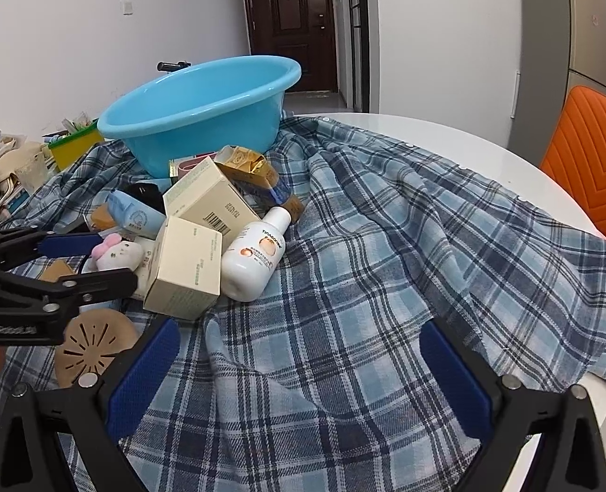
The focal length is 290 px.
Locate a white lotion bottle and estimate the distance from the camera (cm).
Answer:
[257,250], 20.3 cm

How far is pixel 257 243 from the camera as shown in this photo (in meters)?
0.21

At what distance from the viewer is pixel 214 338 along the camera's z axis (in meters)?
0.17

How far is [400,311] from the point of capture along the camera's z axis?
19.8cm

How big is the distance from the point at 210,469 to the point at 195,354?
0.08 m

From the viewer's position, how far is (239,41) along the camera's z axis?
9.308 ft

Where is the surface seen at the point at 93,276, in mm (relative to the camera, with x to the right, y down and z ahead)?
(-118, 18, 131)

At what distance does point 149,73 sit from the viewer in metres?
1.22

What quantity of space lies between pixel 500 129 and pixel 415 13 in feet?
3.03

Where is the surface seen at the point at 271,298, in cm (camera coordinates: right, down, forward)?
(-2.4, 4.0, 21.5)

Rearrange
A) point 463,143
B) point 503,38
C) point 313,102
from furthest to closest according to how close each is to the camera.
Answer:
1. point 313,102
2. point 503,38
3. point 463,143

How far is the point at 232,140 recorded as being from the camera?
31.4 centimetres

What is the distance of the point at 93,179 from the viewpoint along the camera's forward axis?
1.124ft

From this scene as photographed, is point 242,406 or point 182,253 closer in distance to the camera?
point 242,406

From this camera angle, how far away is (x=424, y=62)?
4.113 feet

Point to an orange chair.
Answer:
(604,189)

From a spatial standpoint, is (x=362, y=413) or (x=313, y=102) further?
(x=313, y=102)

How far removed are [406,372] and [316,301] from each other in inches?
3.31

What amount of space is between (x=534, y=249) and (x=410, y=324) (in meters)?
0.15
